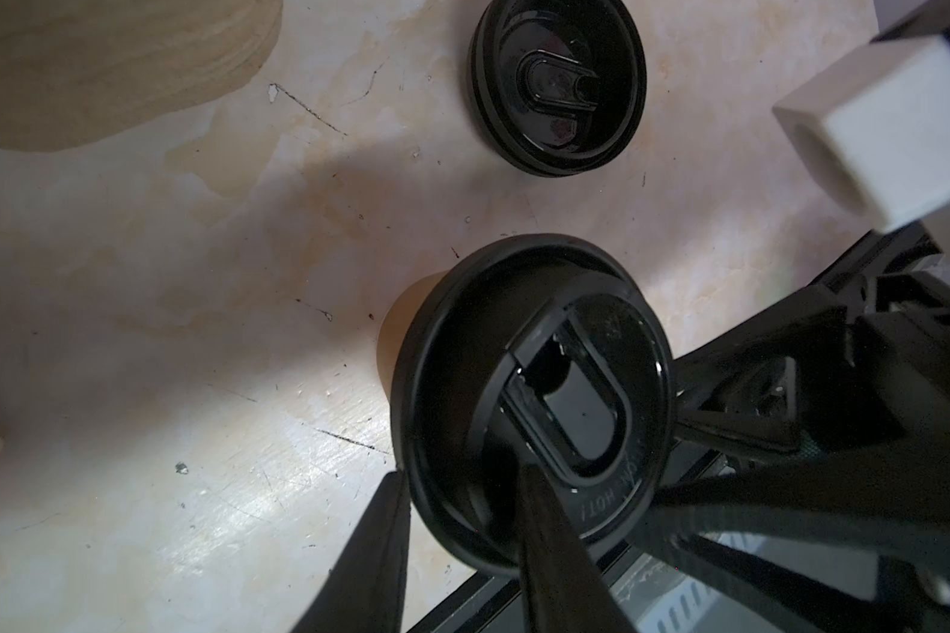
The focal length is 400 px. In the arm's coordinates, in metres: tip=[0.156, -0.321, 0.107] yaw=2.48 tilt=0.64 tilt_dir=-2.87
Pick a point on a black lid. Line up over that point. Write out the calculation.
Black lid: pixel (555, 79)
Where the gripper would land: (458, 494)
Error right in the image ≈ 0.087 m
Error up in the image ≈ 0.142 m
Image right, in the arm's axes = (cos(yaw), sin(yaw)) = (cos(2.48), sin(2.48)) = (-0.789, 0.614)
Image up, in the arm's axes = (-sin(yaw), cos(yaw)) = (-0.614, -0.789)
Move = error right × image right + error up × image up = 0.087 × (-0.789, 0.614) + 0.142 × (-0.614, -0.789) = (-0.156, -0.059) m
Goal = tip + move = (0.156, -0.321) + (-0.156, -0.059) = (0.000, -0.380) m
Length of the move = √((-0.156)² + (-0.059)²) = 0.167 m
Lined up before the move (within 0.02 m)? 0.167 ≥ 0.02, so no
